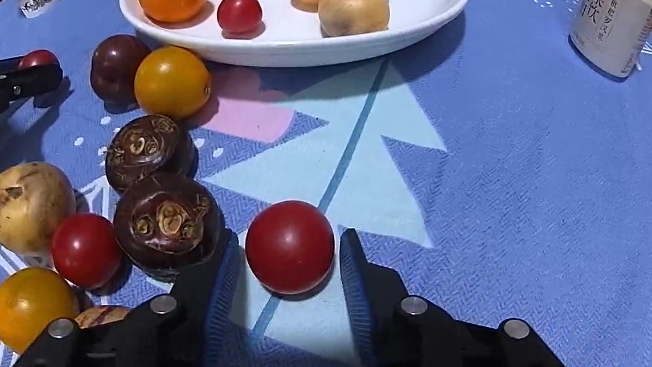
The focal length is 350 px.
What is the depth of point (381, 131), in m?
0.17
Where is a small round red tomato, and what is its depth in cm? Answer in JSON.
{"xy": [290, 246], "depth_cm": 10.6}
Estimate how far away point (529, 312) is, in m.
0.10
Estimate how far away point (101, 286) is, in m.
0.12
